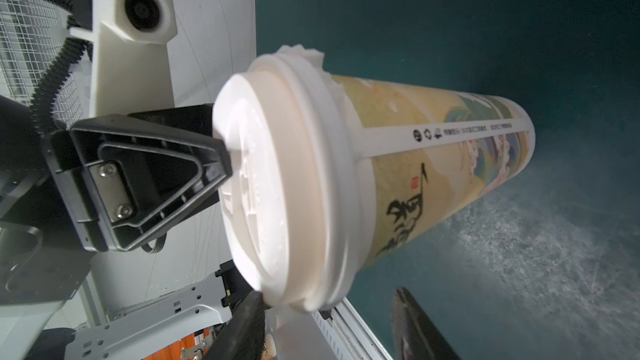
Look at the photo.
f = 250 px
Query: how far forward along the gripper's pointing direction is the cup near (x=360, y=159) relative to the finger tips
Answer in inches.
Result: 0.2in
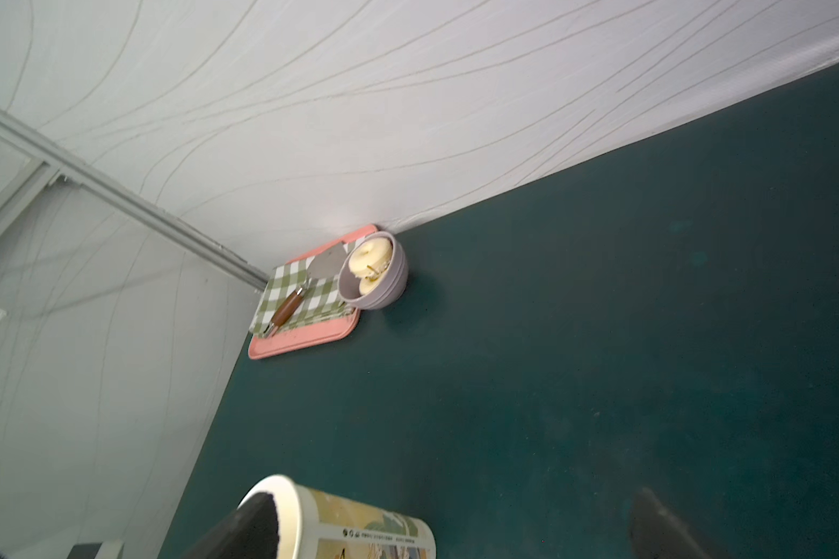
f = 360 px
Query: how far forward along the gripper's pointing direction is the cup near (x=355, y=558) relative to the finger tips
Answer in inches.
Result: 4.1in
